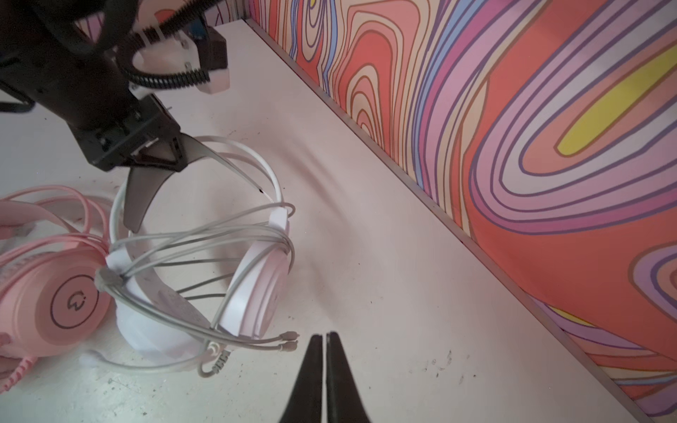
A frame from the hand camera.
Operator: To measure how far the earcups at (248, 290) is from the gripper, holding the tape's zero end at the gripper, which way would the tape run as seen from the camera, right or left?
Robot: Left.
Operator: From the camera's view, if the gripper moved a little rightward, would the space between it and the pink headphones at (55, 304) get smaller or larger?
Robot: Larger.
Operator: Moving from the earcups at (248, 290) to the pink headphones at (55, 304), does the horizontal pixel coordinate increase?
Robot: No.
